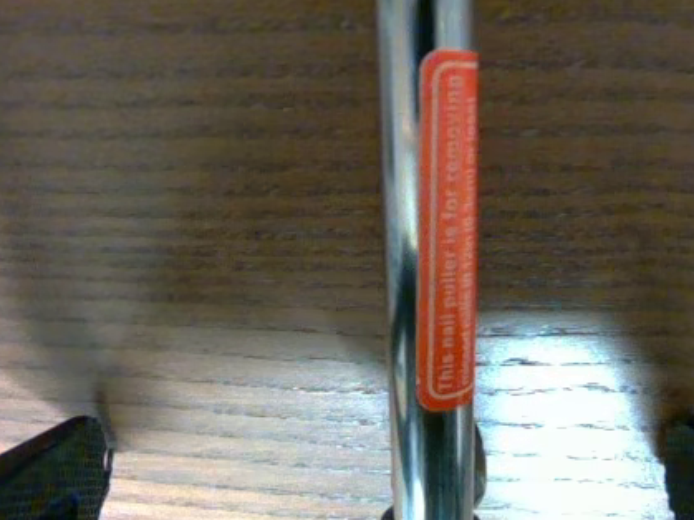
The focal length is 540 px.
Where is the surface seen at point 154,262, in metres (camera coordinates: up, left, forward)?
(0.000, 0.030, 0.090)

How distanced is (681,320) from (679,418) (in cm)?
2.0

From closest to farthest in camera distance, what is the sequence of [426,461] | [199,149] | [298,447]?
1. [426,461]
2. [199,149]
3. [298,447]

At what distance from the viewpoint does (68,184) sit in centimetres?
8.7

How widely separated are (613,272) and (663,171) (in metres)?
0.017

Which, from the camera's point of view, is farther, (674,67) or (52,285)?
(52,285)

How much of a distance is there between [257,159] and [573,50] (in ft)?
0.151

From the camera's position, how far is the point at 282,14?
0.071 m

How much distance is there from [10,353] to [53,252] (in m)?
0.024

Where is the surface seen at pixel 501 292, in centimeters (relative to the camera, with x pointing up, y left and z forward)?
(-0.5, -2.4, 8.3)

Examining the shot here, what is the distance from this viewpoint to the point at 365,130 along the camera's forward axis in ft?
0.247

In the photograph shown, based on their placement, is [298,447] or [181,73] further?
[298,447]

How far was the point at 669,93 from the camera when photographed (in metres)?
0.067

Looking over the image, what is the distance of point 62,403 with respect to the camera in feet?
0.349

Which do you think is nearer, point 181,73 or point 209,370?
point 181,73

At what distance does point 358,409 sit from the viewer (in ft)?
0.317

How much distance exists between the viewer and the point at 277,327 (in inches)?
3.62

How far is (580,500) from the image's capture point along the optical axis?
0.099m

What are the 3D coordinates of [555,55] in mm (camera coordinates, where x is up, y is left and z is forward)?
(27, -27, 68)

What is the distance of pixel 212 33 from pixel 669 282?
7.6cm

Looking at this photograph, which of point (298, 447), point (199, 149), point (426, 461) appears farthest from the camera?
point (298, 447)

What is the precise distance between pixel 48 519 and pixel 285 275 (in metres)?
0.052

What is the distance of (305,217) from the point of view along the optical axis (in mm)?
82
